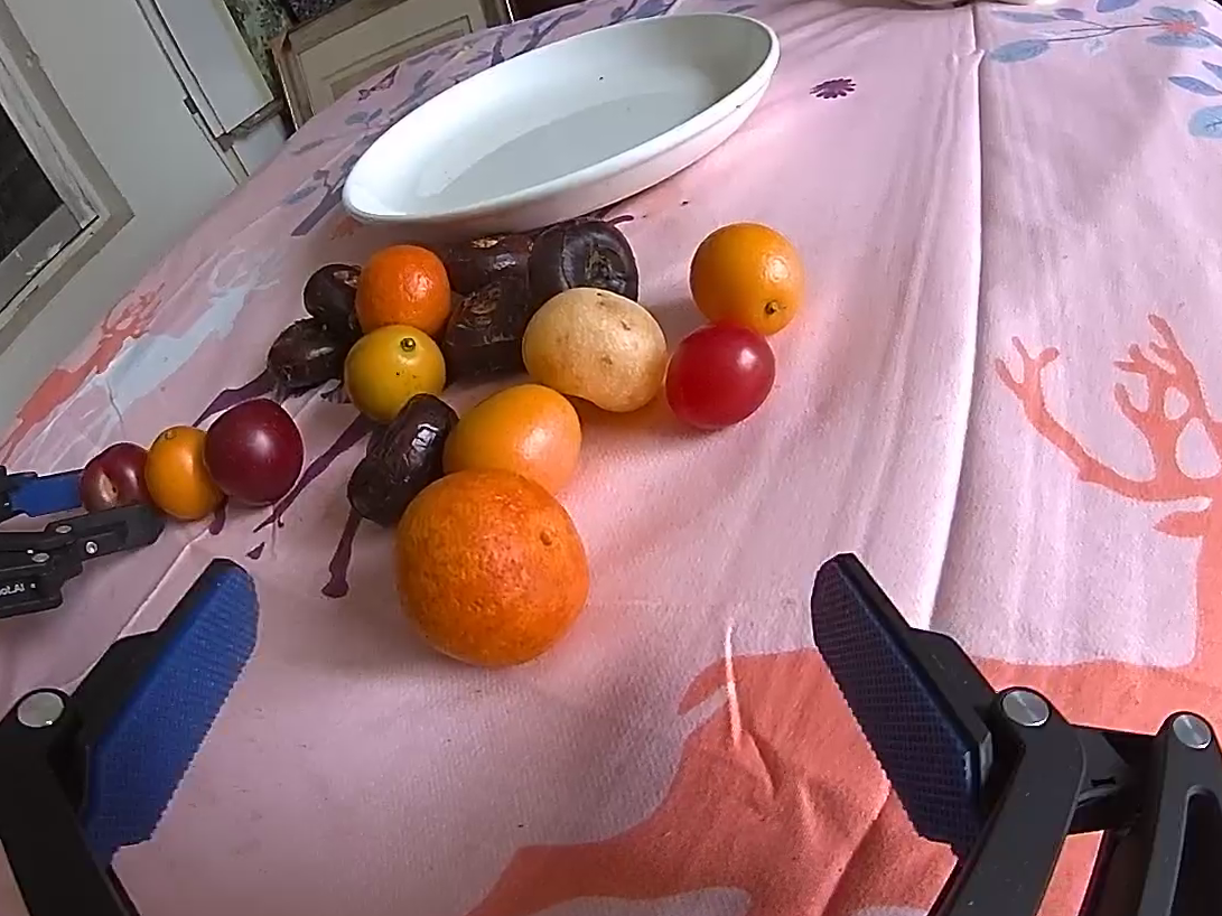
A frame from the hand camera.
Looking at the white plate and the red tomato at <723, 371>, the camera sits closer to the red tomato.
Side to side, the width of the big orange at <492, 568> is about 4.2cm.
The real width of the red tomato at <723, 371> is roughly 2.8cm.
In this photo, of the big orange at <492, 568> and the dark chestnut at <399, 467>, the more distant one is the dark chestnut.
